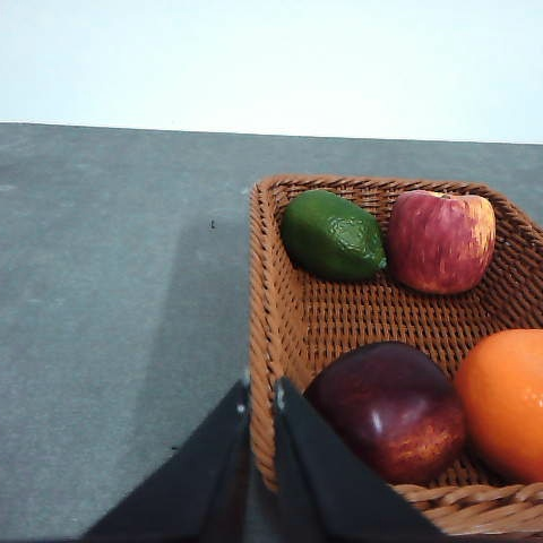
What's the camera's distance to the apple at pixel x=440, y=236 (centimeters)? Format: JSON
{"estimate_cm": 33.1}
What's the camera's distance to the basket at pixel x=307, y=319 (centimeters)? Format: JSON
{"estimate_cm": 33.8}
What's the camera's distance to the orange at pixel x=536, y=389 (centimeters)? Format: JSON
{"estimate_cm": 21.1}
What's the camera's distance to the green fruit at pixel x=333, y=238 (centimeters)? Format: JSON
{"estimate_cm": 35.2}
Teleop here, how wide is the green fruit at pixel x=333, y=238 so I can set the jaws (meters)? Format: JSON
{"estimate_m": 0.057}
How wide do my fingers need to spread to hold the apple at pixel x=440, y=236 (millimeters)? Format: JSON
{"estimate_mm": 69}
